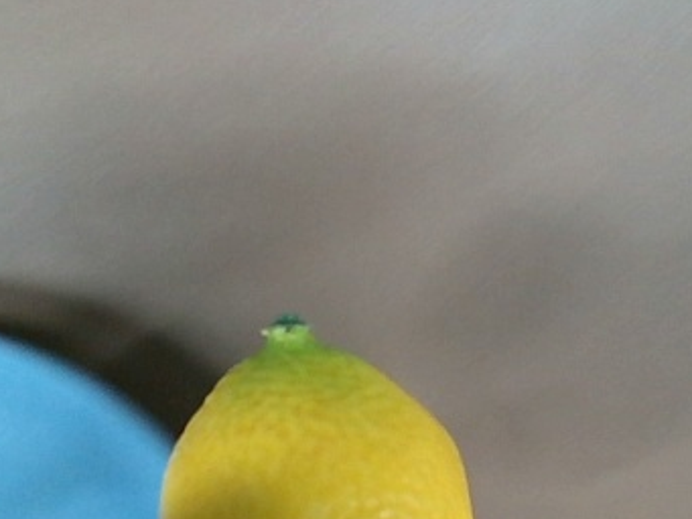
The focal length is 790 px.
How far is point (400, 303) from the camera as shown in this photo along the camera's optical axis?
242 mm

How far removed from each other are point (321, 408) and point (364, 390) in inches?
0.41

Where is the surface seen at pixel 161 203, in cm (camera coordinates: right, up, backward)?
(-5.5, 1.6, -23.9)

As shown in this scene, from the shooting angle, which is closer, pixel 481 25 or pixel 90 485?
pixel 481 25

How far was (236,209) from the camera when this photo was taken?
238 millimetres

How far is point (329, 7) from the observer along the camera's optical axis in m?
0.222

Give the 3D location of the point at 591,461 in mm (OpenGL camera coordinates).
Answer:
(81, -67, -251)

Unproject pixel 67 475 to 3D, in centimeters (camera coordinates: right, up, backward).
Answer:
(-9.0, -7.0, -25.3)

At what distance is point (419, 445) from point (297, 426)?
23 mm

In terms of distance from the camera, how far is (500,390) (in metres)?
0.247

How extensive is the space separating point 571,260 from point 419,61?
7.4cm

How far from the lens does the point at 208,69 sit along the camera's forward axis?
228 mm

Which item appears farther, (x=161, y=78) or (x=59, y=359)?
(x=59, y=359)

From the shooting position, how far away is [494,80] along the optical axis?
22.3 centimetres

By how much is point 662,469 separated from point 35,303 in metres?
0.209

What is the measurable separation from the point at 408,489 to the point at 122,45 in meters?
0.156

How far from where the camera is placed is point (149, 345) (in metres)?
0.251

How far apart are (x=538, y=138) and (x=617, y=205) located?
0.102 ft

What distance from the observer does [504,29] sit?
22.0 cm

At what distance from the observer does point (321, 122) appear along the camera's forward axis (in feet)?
0.754
